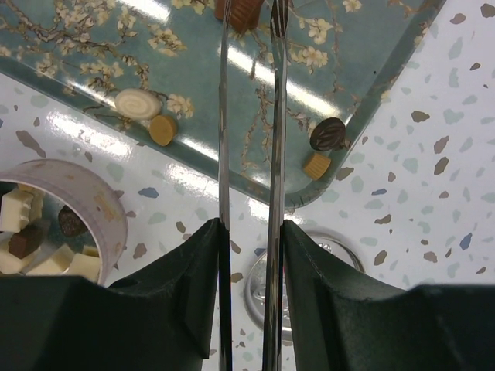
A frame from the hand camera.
lateral move to align with the tray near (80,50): Left: 0.146 m
remaining fingertip advance to the tray: 0.172 m
